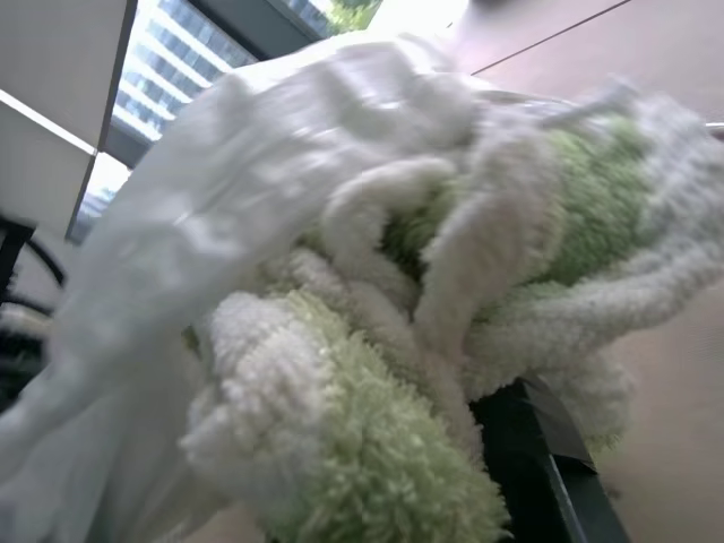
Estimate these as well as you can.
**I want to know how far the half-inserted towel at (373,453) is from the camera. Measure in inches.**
2.2 inches

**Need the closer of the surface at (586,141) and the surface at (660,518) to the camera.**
the surface at (586,141)

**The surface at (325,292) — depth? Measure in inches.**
2.5 inches

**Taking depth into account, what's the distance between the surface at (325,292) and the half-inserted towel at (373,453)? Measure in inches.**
0.9 inches

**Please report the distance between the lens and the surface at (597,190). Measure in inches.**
2.5 inches

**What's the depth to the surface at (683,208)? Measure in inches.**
2.4 inches

